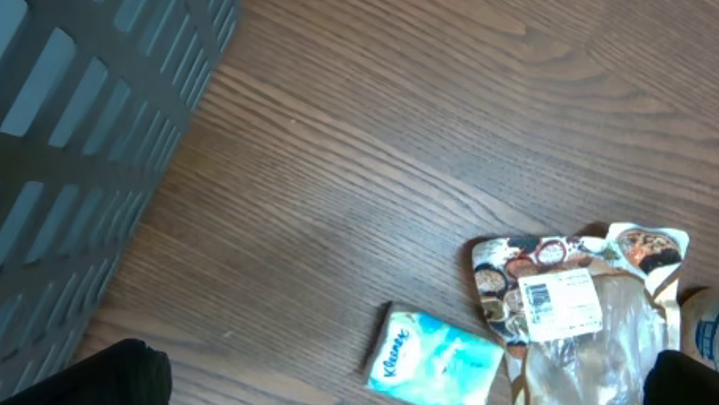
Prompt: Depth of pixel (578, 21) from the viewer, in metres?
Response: around 0.358m

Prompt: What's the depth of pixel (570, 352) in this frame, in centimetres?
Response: around 31.5cm

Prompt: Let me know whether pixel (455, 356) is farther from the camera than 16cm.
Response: yes

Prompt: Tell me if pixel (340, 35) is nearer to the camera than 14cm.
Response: no

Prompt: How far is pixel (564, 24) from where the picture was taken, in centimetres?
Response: around 35.7cm

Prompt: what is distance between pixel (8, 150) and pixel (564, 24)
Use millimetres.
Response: around 345mm

